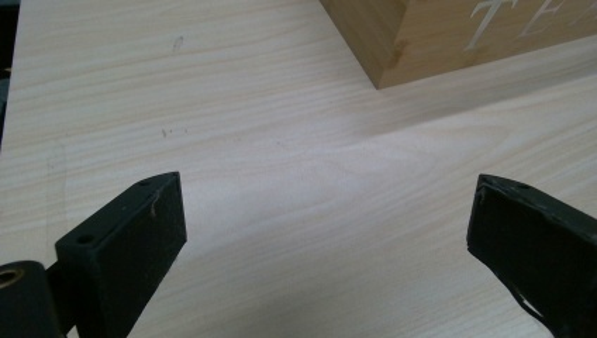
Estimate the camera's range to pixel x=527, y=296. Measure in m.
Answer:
0.073 m
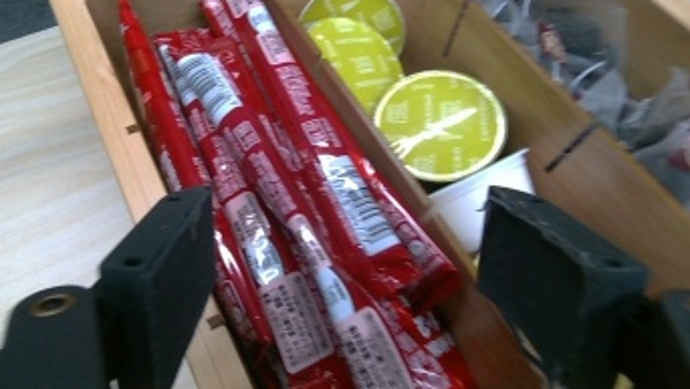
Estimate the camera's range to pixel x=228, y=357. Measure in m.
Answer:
0.110 m
